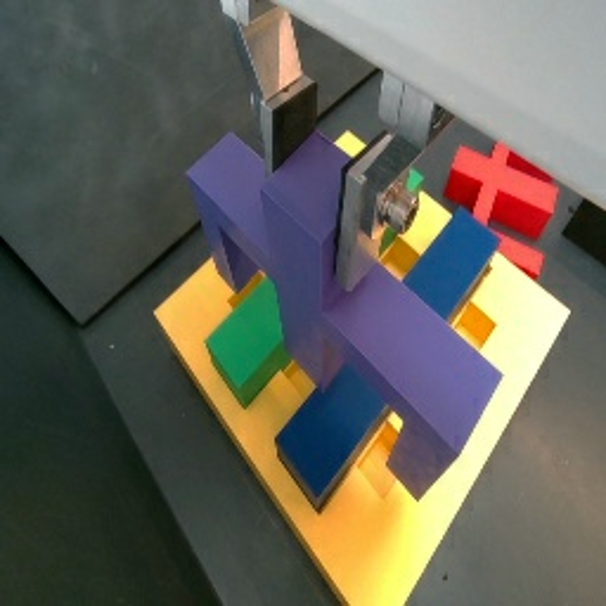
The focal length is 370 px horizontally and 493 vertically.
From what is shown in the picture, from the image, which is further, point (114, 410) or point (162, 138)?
point (162, 138)

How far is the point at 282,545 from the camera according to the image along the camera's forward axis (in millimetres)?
270

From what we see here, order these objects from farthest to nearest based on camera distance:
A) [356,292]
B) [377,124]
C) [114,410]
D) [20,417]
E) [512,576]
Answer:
[377,124]
[114,410]
[512,576]
[20,417]
[356,292]

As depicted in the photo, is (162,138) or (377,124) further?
(377,124)

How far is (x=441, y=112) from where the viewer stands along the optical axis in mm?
96

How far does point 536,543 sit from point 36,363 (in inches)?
14.65

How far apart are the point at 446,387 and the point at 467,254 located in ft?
0.524

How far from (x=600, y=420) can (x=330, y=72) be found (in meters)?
0.386

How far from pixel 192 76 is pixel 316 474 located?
322 mm

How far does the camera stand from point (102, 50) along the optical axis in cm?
33.9

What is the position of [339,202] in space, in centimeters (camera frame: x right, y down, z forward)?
(1.4, -2.5, 12.2)

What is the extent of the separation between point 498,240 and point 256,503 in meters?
0.235

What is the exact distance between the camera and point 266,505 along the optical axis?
282mm

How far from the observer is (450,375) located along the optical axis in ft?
0.454

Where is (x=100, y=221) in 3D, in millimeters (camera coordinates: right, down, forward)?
(-184, -60, 348)

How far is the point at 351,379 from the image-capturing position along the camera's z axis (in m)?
0.234

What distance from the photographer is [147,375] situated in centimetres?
33.1

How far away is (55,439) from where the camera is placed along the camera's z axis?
0.752ft

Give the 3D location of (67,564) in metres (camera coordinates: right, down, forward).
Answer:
(-0.110, 0.094, 0.177)

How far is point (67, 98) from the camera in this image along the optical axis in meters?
0.328

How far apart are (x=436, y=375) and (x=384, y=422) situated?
0.395ft

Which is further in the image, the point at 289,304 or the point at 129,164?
the point at 129,164

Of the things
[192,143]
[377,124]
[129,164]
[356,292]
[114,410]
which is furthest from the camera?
[377,124]
